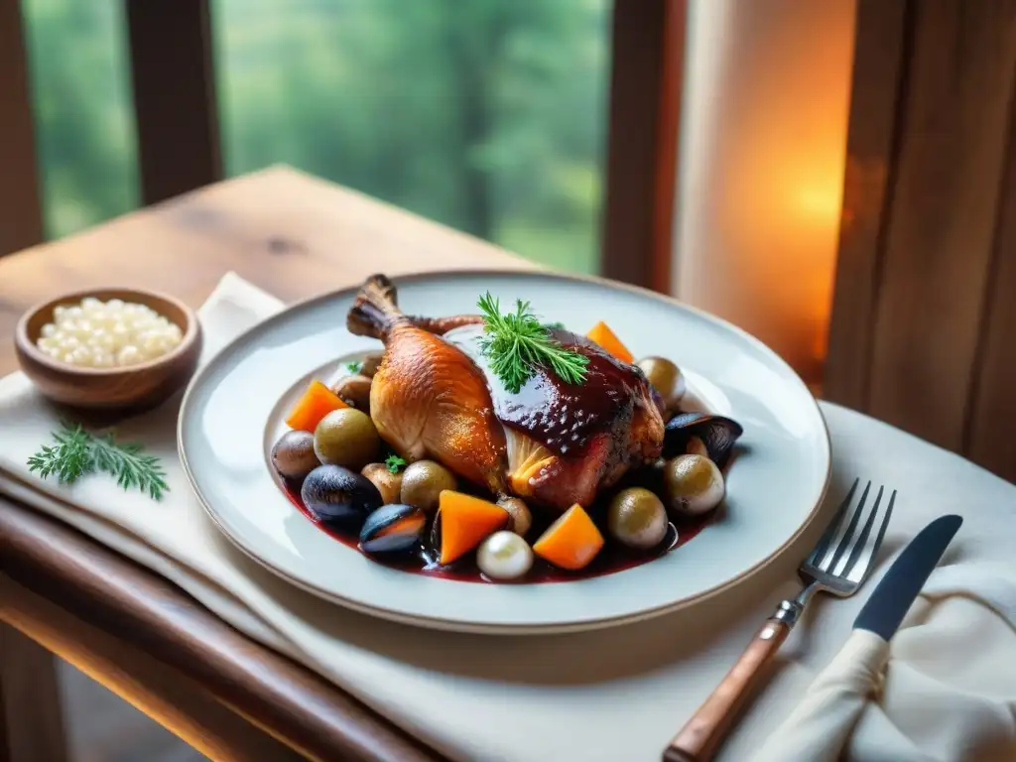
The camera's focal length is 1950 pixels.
Tell me the distance between the fresh dill sprig at (98, 458) and the wooden bowl at (110, 380). -> 39 mm
The wooden bowl at (110, 380) length? -> 86 mm
Do you know how wide the glazed braised meat at (497, 419) is? -> 76 mm
how long is the glazed braised meat at (497, 419) -> 146 mm
